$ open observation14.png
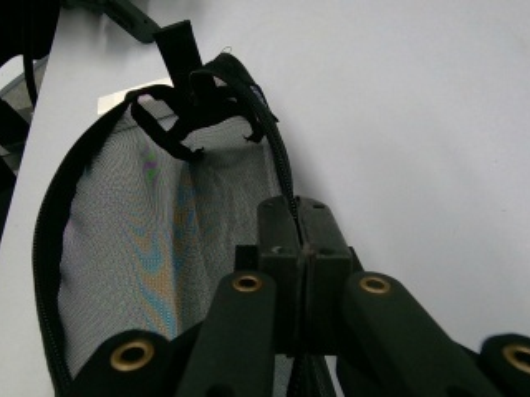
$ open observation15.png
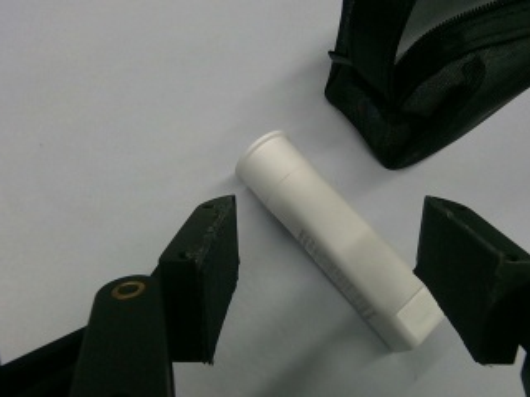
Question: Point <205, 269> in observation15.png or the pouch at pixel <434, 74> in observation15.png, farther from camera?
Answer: pouch at pixel <434, 74> in observation15.png

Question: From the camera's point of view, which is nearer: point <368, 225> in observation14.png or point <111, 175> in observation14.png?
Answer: point <368, 225> in observation14.png

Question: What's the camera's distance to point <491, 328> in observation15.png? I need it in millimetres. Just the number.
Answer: 67

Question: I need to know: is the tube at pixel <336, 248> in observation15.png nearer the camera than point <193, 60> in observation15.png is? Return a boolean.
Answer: True

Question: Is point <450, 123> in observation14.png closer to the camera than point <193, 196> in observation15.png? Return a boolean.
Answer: False

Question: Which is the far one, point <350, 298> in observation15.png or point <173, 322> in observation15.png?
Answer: point <350, 298> in observation15.png

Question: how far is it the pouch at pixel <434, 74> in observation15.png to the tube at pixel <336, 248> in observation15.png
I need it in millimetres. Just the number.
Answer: 68

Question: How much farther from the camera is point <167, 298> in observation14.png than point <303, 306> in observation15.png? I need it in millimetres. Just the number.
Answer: 58

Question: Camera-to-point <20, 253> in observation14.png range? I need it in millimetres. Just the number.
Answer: 211

